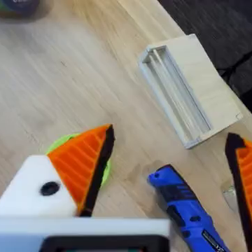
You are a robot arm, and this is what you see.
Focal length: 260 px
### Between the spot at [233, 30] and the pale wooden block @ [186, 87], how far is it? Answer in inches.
~71.8 inches

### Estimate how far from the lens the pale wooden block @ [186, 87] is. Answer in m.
~0.431 metres

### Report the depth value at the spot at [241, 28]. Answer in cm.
~198.1 centimetres

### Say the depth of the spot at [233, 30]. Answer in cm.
~193.7 centimetres

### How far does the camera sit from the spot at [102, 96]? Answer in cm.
~42.9 centimetres

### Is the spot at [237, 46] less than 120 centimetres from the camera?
No

